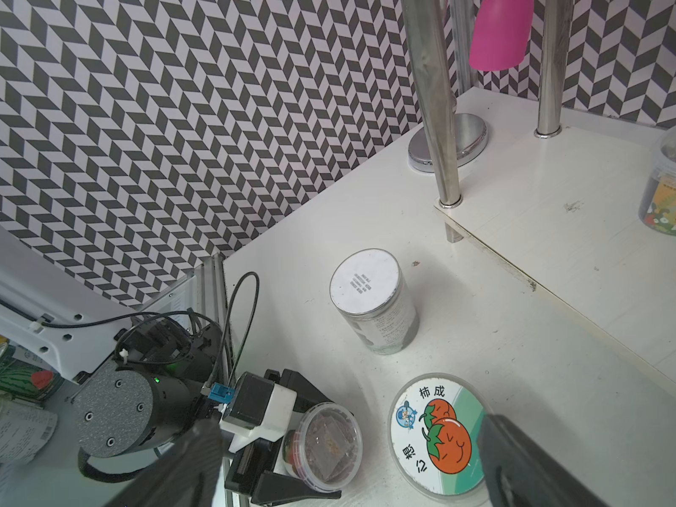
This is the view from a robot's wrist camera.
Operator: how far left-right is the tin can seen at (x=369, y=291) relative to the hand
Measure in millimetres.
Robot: right: 35 millimetres
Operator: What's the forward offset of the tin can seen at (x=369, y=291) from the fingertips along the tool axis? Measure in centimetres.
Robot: ~19 centimetres
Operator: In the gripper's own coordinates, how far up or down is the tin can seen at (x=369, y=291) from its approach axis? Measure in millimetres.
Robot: down: 68 millimetres
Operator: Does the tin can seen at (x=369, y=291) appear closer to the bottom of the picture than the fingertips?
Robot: no
